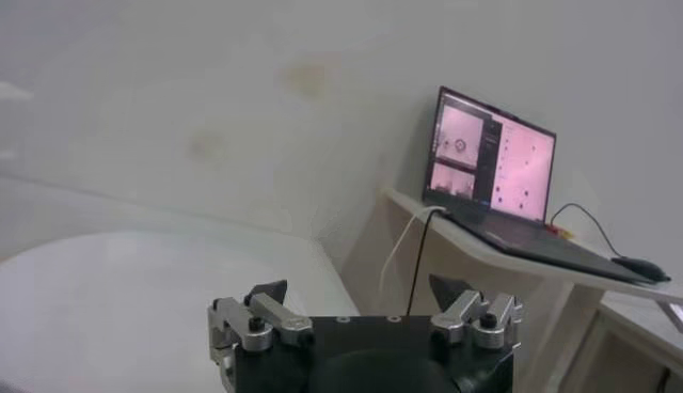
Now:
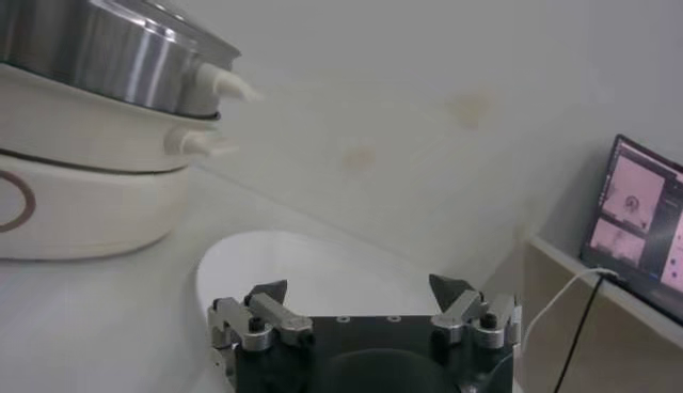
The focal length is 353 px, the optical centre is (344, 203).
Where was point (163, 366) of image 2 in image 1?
out of view
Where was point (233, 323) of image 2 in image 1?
on the gripper
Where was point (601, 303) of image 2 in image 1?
[431, 236]
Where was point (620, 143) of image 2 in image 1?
[444, 94]
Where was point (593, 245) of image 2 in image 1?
[433, 187]
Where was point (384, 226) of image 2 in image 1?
[248, 205]
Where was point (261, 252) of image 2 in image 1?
[82, 257]
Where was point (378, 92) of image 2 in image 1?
[209, 72]
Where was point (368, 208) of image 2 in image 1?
[227, 191]
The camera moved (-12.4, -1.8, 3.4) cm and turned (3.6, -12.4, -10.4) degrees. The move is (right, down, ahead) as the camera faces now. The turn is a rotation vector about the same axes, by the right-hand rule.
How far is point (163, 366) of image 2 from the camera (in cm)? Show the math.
In image 1: out of view, so can't triangulate
Estimated depth ≈ 24.7 cm
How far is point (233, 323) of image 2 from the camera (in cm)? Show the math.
In image 1: it moves with the camera, so can't triangulate
Estimated depth ≈ 15.9 cm
